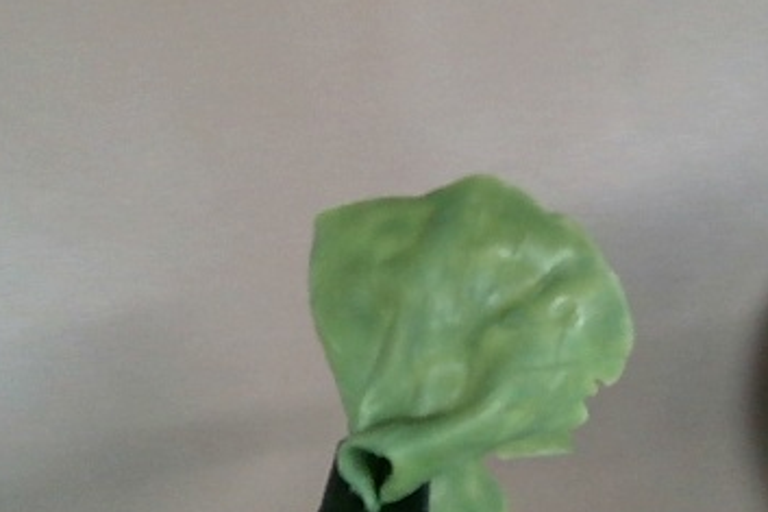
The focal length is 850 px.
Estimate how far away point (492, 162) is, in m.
0.34
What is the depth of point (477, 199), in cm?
14.5
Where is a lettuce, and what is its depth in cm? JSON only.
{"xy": [468, 312], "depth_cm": 13.7}
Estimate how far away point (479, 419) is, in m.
0.13
